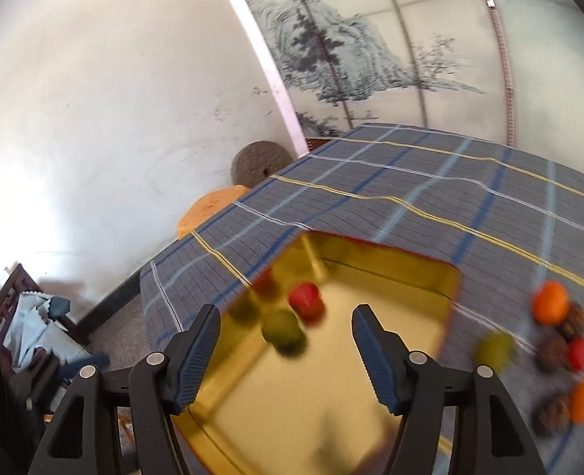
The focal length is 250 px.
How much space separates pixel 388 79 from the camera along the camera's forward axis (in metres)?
0.948

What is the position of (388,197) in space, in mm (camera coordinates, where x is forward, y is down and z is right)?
(346, -59, 141)

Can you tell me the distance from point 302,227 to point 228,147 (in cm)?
143.5

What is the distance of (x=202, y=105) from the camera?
4.488ft

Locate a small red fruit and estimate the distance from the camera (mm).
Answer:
(306, 301), 240 mm

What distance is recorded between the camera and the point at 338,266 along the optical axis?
28.1cm

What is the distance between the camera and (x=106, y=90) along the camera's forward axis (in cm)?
97.3

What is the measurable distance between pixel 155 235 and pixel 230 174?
65.3 centimetres

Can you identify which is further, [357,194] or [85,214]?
[85,214]

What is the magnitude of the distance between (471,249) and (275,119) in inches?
67.83

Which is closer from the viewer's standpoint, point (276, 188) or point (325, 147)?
point (276, 188)

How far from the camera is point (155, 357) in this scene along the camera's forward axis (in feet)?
0.231

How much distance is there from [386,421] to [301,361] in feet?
0.316

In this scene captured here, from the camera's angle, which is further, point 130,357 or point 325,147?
point 130,357

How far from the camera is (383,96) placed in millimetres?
1033

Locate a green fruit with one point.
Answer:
[283, 331]

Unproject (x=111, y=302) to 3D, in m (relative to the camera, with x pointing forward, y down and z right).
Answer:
(1.404, 0.453, -1.287)

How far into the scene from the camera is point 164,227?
1.521 meters

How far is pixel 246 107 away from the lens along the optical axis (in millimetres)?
1534
